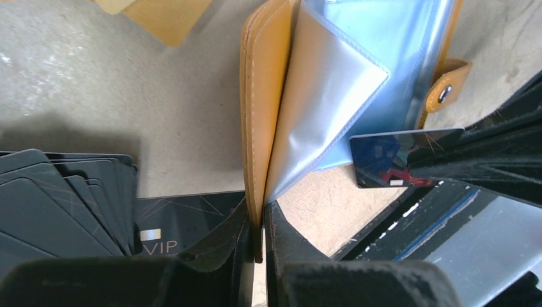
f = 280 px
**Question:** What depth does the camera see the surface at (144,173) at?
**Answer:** About 14.1 cm.

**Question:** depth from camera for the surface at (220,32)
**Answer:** The camera is 11.9 cm from the surface at (220,32).

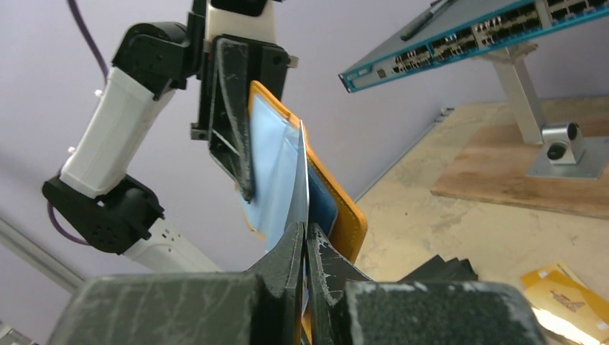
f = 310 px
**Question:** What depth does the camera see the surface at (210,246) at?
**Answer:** About 78.9 cm.

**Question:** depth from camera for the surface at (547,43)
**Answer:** The camera is 61.6 cm from the surface at (547,43).

